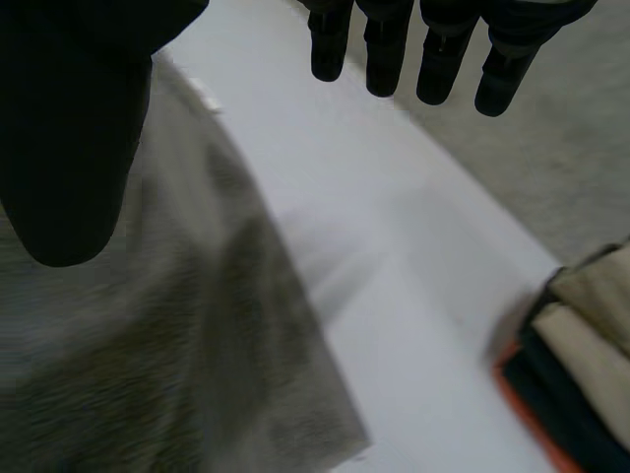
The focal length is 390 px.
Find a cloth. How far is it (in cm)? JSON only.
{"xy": [598, 367], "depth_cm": 27.3}
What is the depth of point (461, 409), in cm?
30.3
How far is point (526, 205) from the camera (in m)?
0.664
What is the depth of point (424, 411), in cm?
28.1
